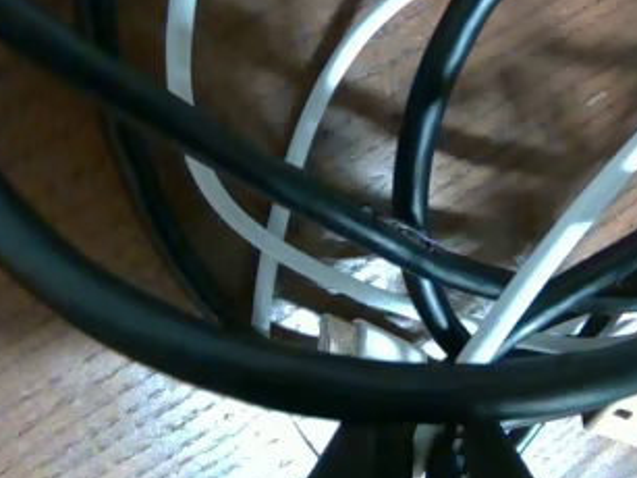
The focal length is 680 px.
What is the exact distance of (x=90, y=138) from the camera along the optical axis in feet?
0.321

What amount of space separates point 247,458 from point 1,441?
0.127ft

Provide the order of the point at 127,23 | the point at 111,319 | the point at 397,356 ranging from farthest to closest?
the point at 397,356 > the point at 127,23 > the point at 111,319

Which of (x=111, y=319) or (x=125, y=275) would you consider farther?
(x=125, y=275)

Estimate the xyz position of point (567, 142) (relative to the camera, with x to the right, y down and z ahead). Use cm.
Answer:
(4.6, -1.8, 11.8)

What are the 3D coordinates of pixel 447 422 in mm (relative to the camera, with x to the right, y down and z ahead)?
(13, 18, 68)

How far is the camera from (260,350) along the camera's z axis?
66 millimetres

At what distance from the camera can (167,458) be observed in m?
0.120

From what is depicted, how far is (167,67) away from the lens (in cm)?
9.1

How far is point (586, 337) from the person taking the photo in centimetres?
11.9

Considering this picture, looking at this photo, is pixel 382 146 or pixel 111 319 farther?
pixel 382 146

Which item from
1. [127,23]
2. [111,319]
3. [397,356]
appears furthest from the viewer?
[397,356]

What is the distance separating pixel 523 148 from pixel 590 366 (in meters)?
0.059

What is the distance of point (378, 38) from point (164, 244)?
0.044 metres

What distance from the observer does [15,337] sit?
105 mm

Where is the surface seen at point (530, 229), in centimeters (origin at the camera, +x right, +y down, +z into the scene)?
(4.0, -0.2, 12.3)

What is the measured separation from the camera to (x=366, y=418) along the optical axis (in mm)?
67

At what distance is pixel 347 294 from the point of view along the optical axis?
0.361 ft

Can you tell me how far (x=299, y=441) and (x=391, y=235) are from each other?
0.166 feet

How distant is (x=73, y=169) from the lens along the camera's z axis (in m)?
0.099

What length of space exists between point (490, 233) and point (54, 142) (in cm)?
7.2

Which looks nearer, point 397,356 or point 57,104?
point 57,104

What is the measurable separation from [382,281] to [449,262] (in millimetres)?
18
